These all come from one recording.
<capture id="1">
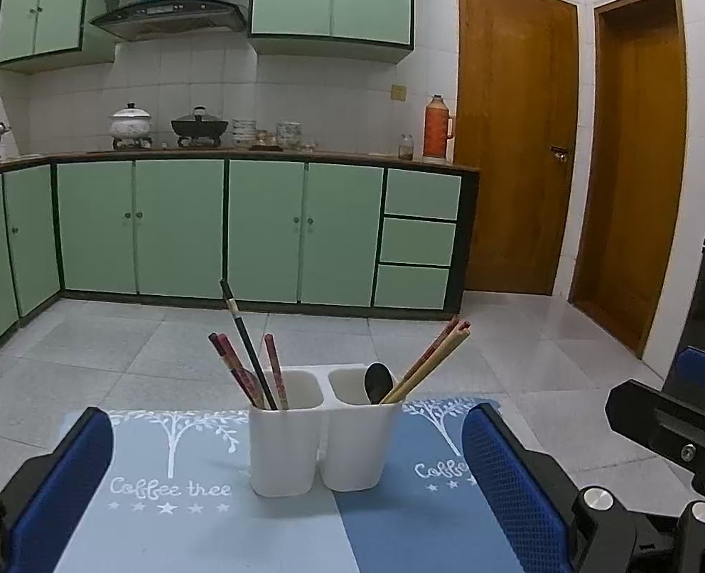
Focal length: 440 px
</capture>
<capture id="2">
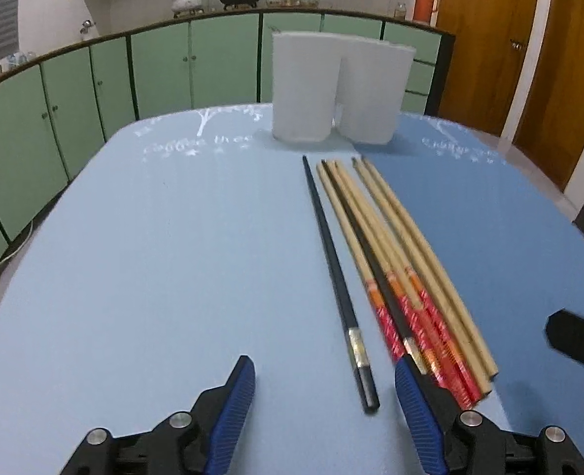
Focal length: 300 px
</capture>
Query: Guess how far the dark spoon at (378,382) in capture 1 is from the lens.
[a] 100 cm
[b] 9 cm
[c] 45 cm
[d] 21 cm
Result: [c] 45 cm
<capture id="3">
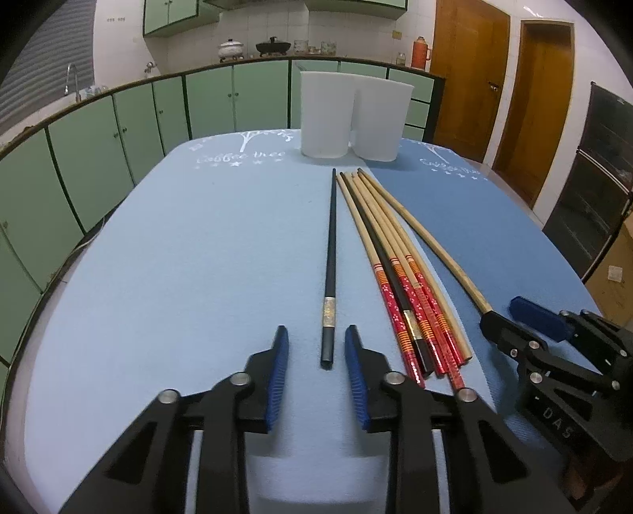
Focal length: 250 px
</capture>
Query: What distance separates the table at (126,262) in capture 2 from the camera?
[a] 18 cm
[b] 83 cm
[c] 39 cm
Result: [a] 18 cm
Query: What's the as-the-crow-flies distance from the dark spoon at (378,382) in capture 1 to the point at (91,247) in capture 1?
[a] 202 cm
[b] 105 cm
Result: [a] 202 cm
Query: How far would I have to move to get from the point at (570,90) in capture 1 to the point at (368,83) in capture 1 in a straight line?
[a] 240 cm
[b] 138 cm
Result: [b] 138 cm
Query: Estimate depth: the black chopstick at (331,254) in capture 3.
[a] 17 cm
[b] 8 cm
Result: [a] 17 cm
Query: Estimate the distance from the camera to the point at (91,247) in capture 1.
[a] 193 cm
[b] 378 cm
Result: [a] 193 cm
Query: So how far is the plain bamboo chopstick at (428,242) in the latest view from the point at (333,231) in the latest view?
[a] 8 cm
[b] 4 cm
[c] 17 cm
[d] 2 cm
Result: [a] 8 cm
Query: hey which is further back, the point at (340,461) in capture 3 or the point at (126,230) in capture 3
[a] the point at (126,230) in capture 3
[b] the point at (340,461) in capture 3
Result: [a] the point at (126,230) in capture 3
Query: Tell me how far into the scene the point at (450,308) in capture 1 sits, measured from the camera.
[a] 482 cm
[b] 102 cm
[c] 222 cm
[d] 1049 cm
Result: [c] 222 cm
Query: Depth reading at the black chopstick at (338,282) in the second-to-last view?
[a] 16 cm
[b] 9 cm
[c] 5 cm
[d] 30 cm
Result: [a] 16 cm
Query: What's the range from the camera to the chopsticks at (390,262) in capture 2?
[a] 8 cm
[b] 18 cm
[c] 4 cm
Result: [b] 18 cm
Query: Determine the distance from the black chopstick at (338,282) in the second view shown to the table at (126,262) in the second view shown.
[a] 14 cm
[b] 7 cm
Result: [a] 14 cm
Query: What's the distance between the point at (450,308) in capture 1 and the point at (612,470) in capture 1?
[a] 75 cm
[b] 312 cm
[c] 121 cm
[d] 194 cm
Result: [c] 121 cm
